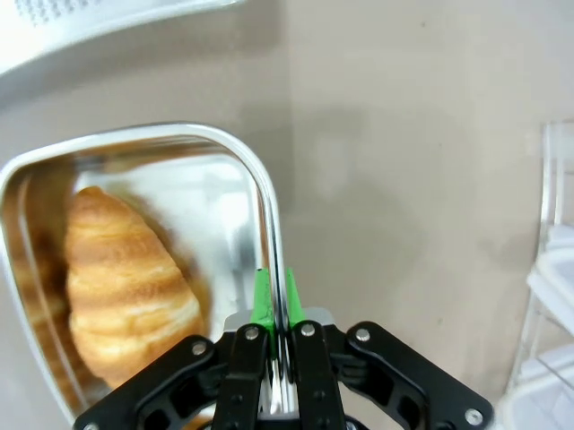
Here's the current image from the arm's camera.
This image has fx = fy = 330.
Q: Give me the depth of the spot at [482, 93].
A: It's about 188 millimetres away.
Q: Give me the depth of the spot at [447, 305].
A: It's about 204 millimetres away.
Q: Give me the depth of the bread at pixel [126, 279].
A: It's about 157 millimetres away.
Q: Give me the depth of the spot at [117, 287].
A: It's about 156 millimetres away.
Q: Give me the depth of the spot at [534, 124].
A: It's about 188 millimetres away.
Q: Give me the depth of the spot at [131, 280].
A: It's about 157 millimetres away.
